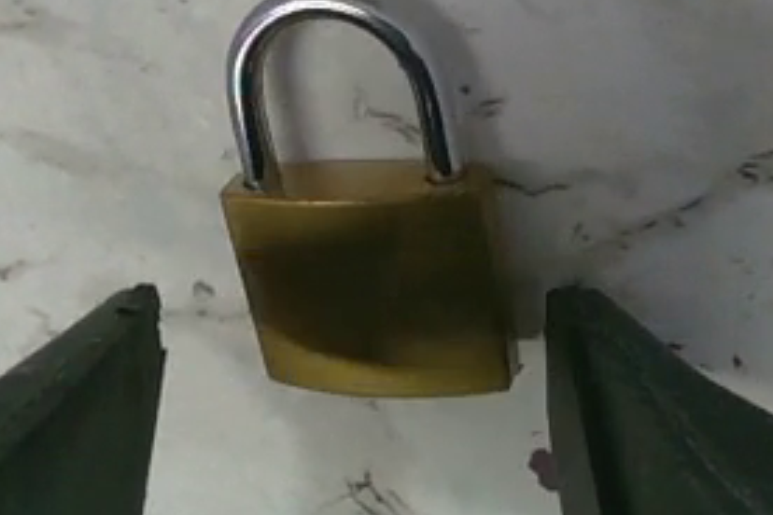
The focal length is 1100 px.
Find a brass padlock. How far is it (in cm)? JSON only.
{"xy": [371, 258], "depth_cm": 14.5}
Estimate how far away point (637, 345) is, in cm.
11.8
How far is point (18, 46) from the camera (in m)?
0.160
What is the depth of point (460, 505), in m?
0.177
